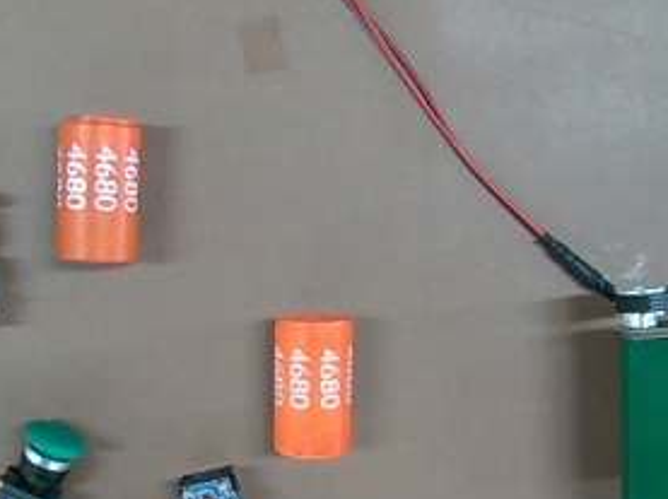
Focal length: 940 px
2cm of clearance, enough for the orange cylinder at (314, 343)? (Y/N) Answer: N
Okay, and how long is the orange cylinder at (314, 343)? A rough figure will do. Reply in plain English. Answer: It's about 8cm long.
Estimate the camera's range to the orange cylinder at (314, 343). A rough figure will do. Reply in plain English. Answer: Somewhere near 53cm.
